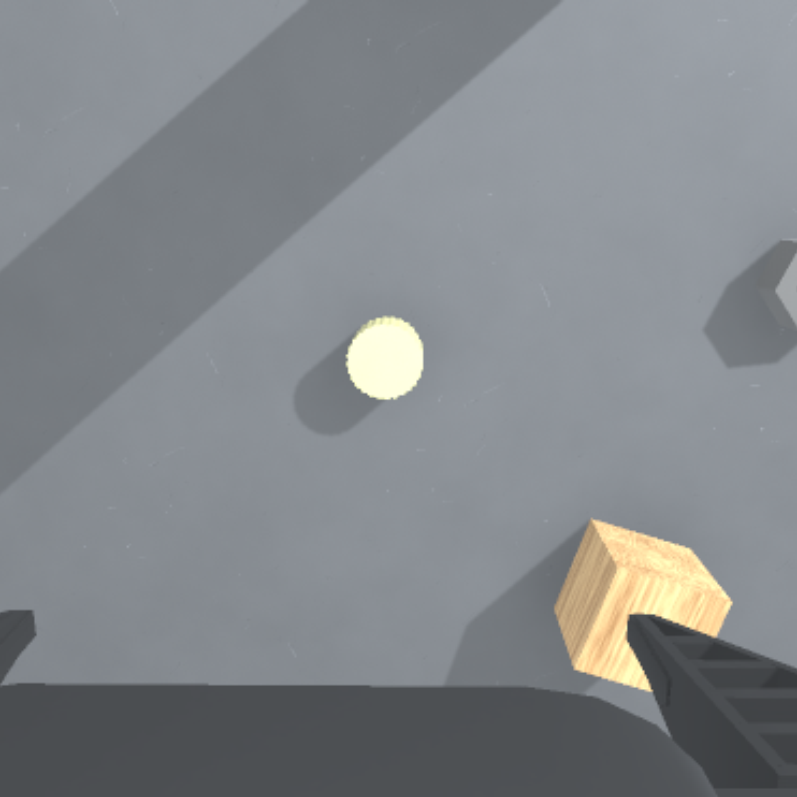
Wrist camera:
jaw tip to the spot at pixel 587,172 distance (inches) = 10.7
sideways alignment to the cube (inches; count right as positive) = +4.5
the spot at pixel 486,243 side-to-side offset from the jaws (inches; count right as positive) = +2.1
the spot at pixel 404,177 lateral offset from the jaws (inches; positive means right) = +0.6
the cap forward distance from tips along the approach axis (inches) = 8.7
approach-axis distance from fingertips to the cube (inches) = 7.5
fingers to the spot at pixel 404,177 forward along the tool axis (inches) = 9.6
